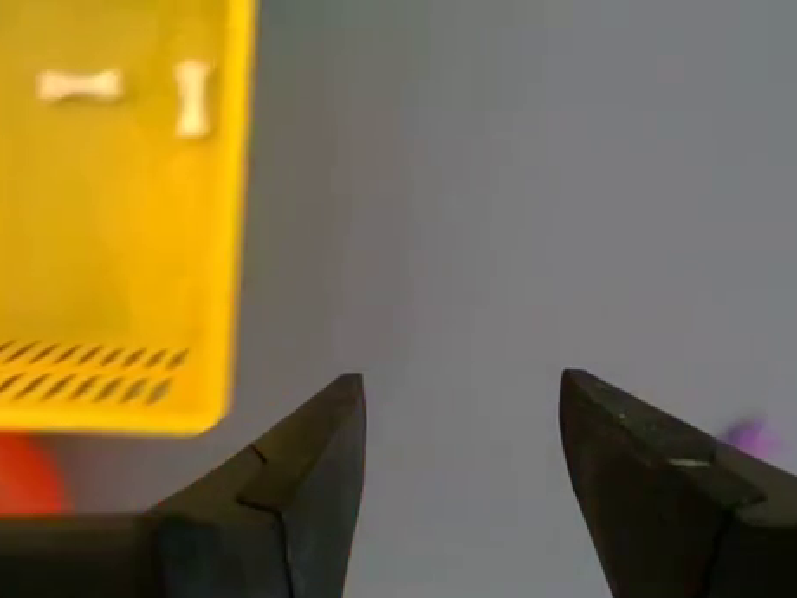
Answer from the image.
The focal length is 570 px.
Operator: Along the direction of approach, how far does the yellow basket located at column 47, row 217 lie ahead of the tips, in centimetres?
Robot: Close to 9.5 centimetres.
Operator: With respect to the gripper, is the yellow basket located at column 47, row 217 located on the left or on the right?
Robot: Left, no doubt.
